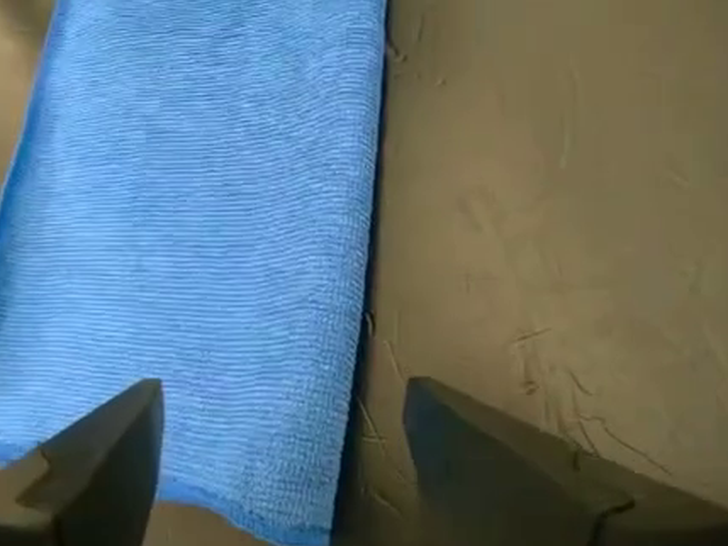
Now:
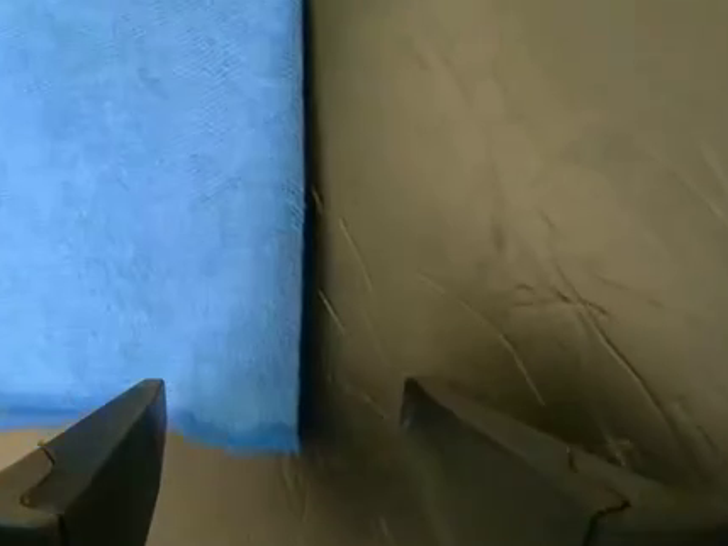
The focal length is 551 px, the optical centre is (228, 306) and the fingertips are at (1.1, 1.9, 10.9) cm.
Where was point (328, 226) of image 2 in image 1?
[376, 348]
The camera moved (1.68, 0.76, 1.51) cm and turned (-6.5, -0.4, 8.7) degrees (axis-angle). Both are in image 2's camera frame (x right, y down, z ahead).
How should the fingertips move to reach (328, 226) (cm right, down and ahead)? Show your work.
Same point in image 1: (376, 348)
Lens distortion: small
Corrected for the turn = (376, 348) rotated by (6.5, 0.4, -8.7) degrees = (380, 262)
Shift in x = 380 − 328 = 52 px
Pixels from centre = 380 − 228 = 152 px
Depth = (focal length × move right − pixels from centre × move ahead) / shift = (551 × 1.68 − 152 × 1.51) / 52 = (925.68 − 229.52) / 52 = 696.16 / 52 = 13.4 cm
Right of the camera = (x − centre x) × depth / focal length = (328 − 228) × 13.4 / 551 = 2.4 cm
Down from the camera = (y − centre y) × depth / focal length = (226 − 306) × 13.4 / 551 = -1.9 cm
From the fingertips = (right, down, depth) − fingertips = (2.4, -1.9, 13.4) − (1.1, 1.9, 10.9) = (1.3, -3.8, 2.5) cm
Between the fingers? no
